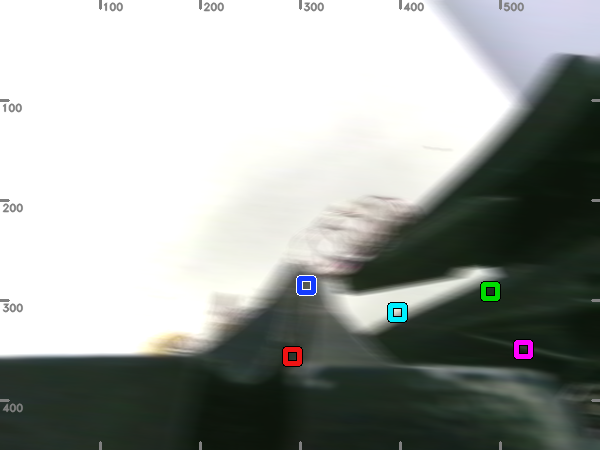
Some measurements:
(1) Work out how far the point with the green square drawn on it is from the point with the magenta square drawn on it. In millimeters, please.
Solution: 25
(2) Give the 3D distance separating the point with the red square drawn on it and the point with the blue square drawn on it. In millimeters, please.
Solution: 47
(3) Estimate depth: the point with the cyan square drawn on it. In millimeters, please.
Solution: 523
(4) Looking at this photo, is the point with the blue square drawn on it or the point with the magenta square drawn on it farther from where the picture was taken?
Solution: point with the magenta square drawn on it
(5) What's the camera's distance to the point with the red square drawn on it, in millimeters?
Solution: 79
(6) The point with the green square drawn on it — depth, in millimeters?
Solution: 144
